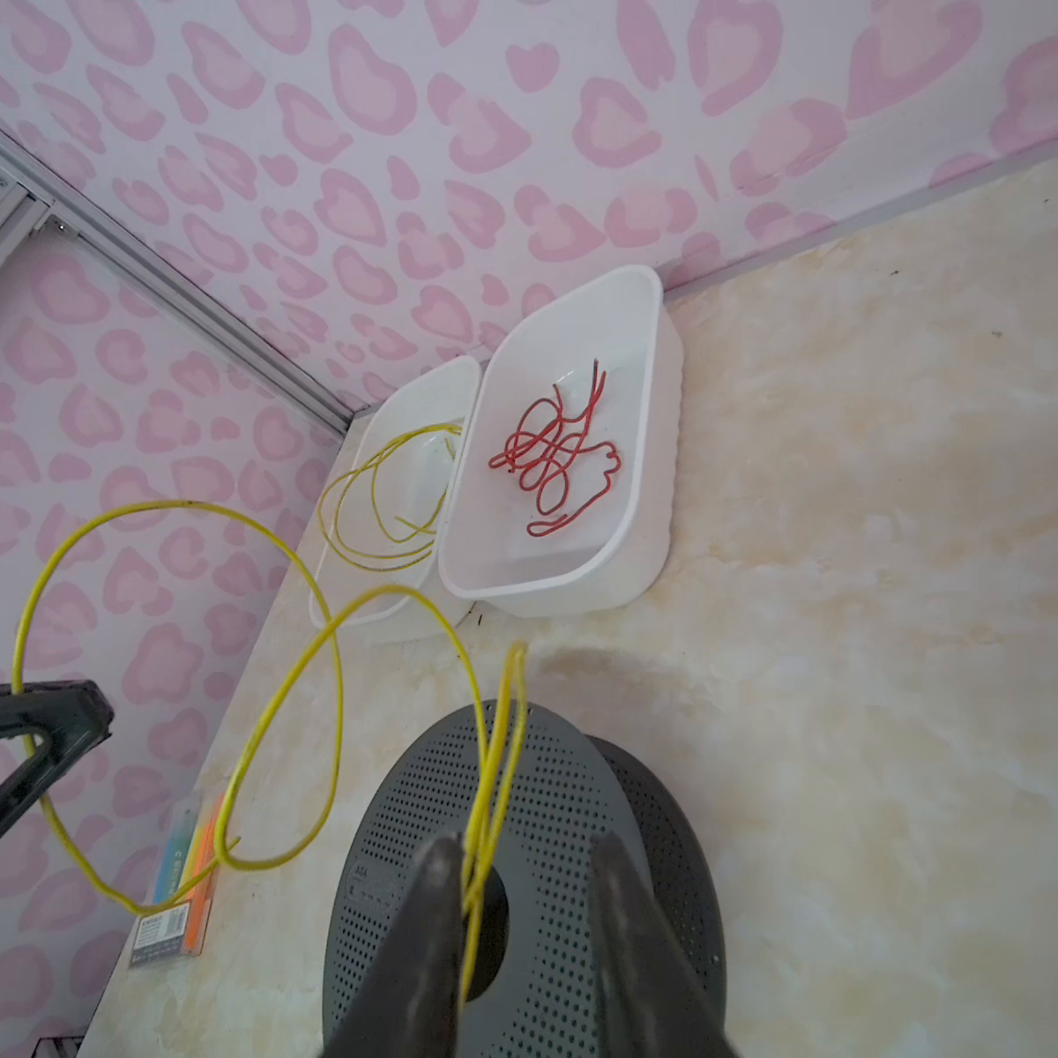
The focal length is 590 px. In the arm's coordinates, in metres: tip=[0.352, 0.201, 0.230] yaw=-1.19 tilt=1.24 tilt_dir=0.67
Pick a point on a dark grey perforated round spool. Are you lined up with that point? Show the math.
Dark grey perforated round spool: pixel (535, 1011)
Where the gripper would land if lowered vertically: (881, 964)
Offset right in the image ≈ -0.117 m
Offset up in the image ≈ -0.012 m
Image right, in the arm's axes = (cos(yaw), sin(yaw)) = (cos(-1.19), sin(-1.19)) = (0.372, -0.928)
Image up, in the arm's axes = (-sin(yaw), cos(yaw)) = (0.928, 0.372)
Move = offset right × image right + offset up × image up = -0.117 × (0.372, -0.928) + (-0.012) × (0.928, 0.372) = (-0.055, 0.104) m
Goal = tip + move = (0.352, 0.201) + (-0.055, 0.104) = (0.297, 0.305) m
Distance to move = √((-0.055)² + 0.104²) = 0.118 m
Lined up (within 0.02 m)? 0.118 ≥ 0.02, so no
